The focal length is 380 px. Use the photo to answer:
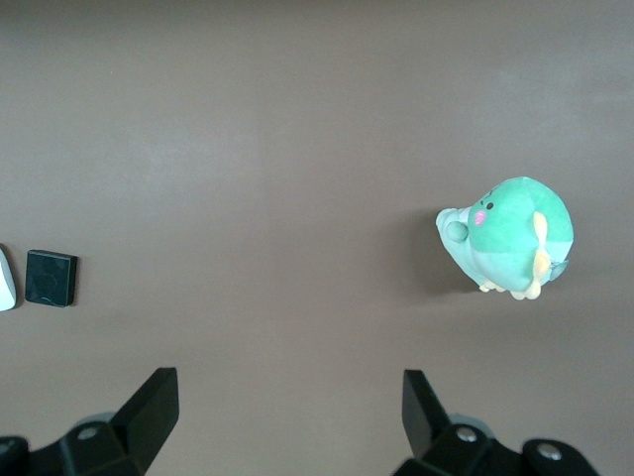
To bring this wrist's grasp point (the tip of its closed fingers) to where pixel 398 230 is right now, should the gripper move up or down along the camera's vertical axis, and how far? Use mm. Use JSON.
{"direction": "up", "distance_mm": 73}

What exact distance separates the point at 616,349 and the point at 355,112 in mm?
528

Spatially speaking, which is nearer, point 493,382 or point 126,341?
point 493,382

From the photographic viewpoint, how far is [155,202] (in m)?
0.598

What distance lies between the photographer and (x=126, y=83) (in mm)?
582

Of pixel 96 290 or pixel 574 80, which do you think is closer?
pixel 574 80

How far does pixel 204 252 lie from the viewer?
601 mm

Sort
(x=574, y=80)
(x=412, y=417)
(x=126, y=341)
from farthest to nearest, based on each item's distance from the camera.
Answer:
(x=126, y=341), (x=574, y=80), (x=412, y=417)

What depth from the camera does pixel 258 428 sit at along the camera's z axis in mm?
626

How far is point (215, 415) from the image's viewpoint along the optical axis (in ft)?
2.063

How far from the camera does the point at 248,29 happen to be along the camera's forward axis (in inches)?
22.06

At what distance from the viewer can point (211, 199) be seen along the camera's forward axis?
59.1 cm

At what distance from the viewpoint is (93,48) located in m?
0.580

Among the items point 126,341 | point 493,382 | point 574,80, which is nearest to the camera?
point 574,80

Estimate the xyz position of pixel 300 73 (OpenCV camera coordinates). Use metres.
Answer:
(-0.028, -0.243, 0.562)

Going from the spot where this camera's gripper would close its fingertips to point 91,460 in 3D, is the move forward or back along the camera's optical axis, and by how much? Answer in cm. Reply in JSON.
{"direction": "back", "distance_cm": 6.8}

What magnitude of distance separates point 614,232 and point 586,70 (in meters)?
0.234

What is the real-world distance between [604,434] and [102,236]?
844 mm

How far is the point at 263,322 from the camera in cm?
60.6

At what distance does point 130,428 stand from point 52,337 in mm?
661

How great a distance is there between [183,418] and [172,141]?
45.2 cm

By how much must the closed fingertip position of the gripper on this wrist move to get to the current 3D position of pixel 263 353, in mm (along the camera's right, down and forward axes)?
(-79, 122, 448)

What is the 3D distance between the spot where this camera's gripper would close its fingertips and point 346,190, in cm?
43.4

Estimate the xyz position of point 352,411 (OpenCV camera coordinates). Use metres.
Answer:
(0.052, 0.274, 0.611)

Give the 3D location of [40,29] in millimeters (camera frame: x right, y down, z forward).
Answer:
(-428, -322, 583)

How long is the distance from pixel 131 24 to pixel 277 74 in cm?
23.7

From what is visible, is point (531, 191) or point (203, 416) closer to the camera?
point (531, 191)
